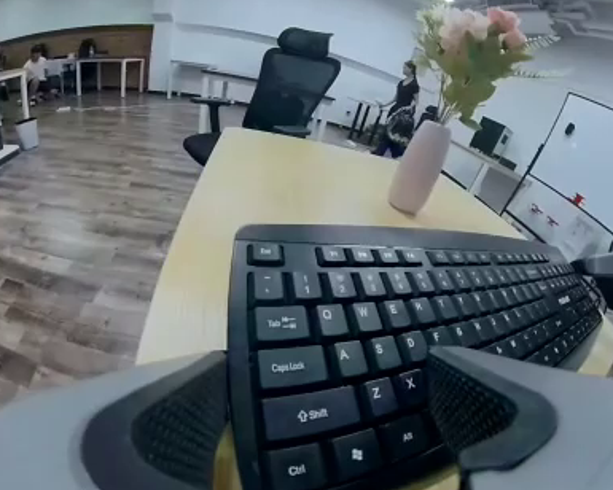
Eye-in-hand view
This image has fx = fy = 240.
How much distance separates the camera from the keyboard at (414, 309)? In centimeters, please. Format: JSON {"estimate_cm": 12.8}
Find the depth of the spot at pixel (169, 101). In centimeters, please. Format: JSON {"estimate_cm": 386.4}
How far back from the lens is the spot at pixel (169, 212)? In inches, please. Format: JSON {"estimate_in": 55.1}
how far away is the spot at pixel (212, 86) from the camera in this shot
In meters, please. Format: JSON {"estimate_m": 3.381}
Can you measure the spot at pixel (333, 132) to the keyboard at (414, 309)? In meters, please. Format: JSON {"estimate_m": 4.944}
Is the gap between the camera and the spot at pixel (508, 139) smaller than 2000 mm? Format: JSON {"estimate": false}
